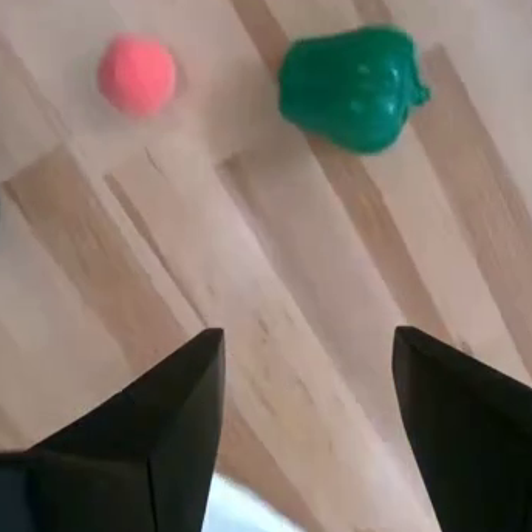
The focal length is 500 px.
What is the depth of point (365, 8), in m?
0.211
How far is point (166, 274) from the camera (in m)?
0.249
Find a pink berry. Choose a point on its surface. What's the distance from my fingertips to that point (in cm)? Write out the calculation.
Where the fingertips would meet: pixel (316, 348), depth ~ 10.9 cm
Pink berry: pixel (135, 73), depth ~ 19.8 cm
Forward = object depth - fingertip depth = 19.8 - 10.9 = 8.9 cm
Right of the fingertips ~ -6.3 cm
Down from the fingertips ~ -9.4 cm
Straight-line distance = sqrt(forward**2 + right**2 + down**2) = sqrt(8.9**2 + (-6.3)**2 + (-9.4)**2) = 14.4 cm
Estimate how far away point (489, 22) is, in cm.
21.3
